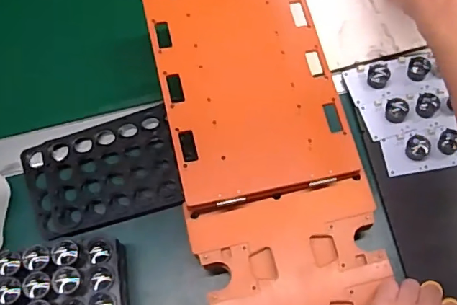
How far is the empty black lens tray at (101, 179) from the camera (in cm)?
47.4
